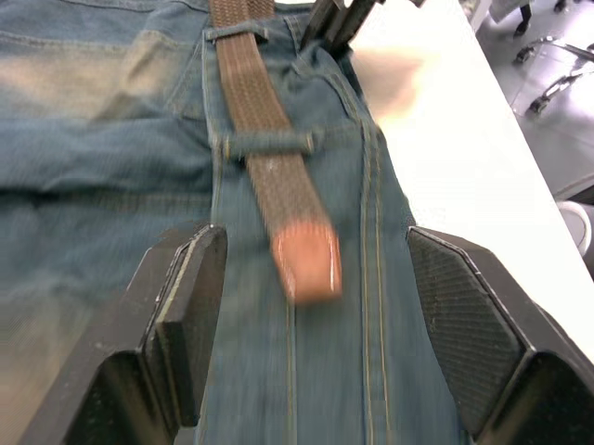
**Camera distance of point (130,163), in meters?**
0.243m.

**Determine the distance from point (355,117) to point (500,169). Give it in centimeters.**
10.9cm.

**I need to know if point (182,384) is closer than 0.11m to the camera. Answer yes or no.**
Yes.

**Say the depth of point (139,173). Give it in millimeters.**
238mm.

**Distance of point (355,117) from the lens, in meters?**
0.262m.

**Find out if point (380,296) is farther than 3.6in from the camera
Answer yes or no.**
Yes.

